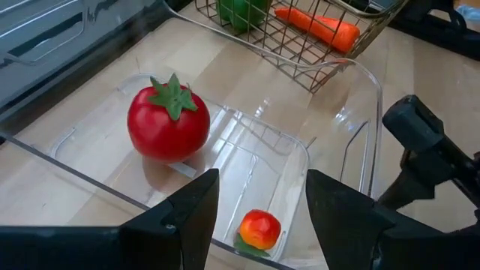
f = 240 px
To widen the gap between the red tomato @ column 168, row 119 and the small red-orange fruit @ column 258, row 229 by moving only the small red-orange fruit @ column 258, row 229, should it be shoved left or right in the image? Answer: right
In Hebrew reading order, which of the red tomato @ column 168, row 119 or the small red-orange fruit @ column 258, row 229 would be read first? Answer: the small red-orange fruit
